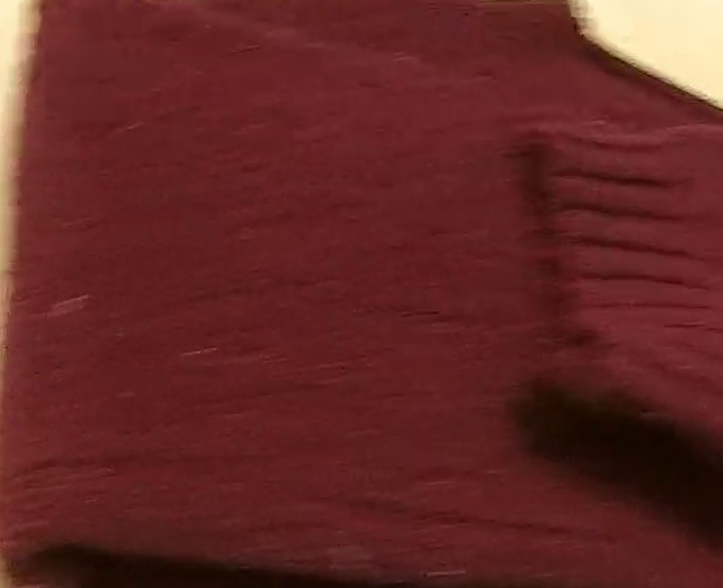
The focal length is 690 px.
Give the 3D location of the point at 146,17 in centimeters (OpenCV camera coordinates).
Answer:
(-6.3, -9.1, 20.2)

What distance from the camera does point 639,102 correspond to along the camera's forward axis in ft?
0.866

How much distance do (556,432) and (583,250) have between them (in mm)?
56

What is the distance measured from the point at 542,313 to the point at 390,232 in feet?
0.161

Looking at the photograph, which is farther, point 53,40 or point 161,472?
point 53,40

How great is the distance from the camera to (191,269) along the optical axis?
6.80 inches

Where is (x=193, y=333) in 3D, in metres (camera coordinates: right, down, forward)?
(-0.041, 0.009, 0.166)

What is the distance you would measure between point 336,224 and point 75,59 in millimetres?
93

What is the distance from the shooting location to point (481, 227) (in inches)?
8.10

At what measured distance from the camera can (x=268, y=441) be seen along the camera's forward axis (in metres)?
0.157

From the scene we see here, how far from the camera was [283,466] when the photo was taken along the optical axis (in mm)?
155

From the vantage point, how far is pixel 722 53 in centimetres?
34.2

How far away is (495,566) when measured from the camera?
158mm

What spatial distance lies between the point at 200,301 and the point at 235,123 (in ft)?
0.189

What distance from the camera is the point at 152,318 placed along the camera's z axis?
16.4 centimetres

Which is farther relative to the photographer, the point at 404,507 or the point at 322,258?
the point at 322,258

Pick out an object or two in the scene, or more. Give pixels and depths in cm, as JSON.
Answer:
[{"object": "dark red knit sweater", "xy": [300, 300], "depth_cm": 17.9}]

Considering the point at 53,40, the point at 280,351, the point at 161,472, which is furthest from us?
the point at 53,40
